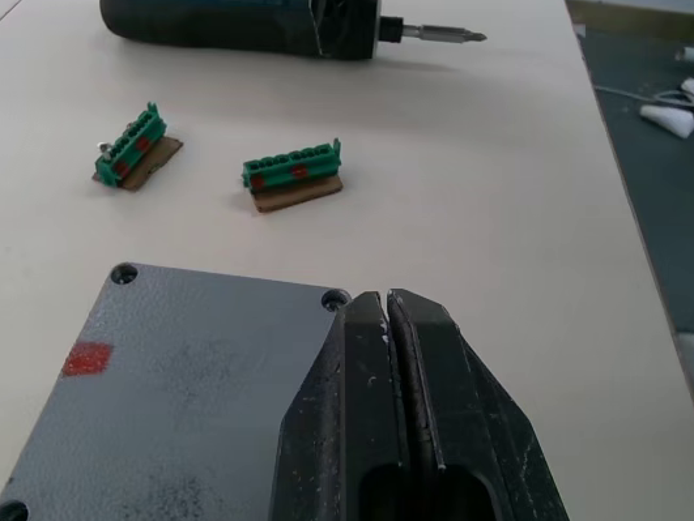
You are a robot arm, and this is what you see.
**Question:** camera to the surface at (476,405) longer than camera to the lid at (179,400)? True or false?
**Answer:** False

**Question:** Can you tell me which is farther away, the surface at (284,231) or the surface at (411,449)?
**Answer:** The surface at (284,231) is the more distant one.

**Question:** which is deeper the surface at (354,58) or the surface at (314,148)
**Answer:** It would be the surface at (354,58).

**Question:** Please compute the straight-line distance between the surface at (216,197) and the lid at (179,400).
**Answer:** About 12.9 centimetres, straight-line.

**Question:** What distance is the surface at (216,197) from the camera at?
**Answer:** Depth: 22.5 centimetres.

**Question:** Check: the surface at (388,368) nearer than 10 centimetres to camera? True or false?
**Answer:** True

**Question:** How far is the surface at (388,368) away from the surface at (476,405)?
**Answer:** Best guess: 1.2 centimetres.

